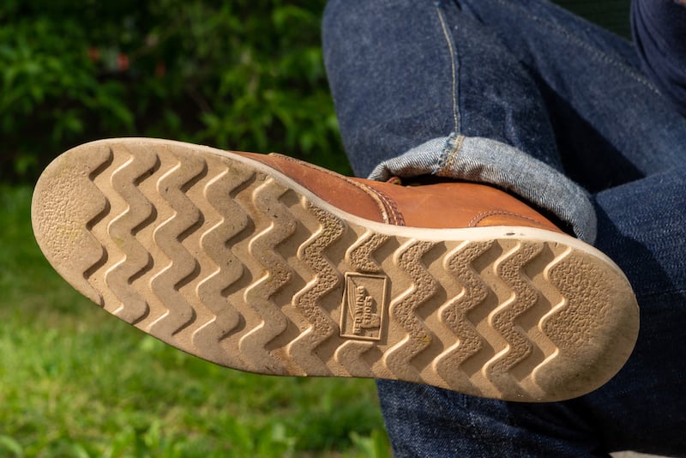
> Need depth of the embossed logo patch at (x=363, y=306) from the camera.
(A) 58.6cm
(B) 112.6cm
A
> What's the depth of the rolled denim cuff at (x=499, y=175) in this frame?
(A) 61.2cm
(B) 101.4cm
A
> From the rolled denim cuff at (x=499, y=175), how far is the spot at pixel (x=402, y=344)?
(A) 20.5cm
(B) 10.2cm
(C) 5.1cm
B
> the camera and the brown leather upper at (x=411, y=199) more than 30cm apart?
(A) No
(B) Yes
B
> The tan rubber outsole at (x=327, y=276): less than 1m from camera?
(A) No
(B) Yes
B
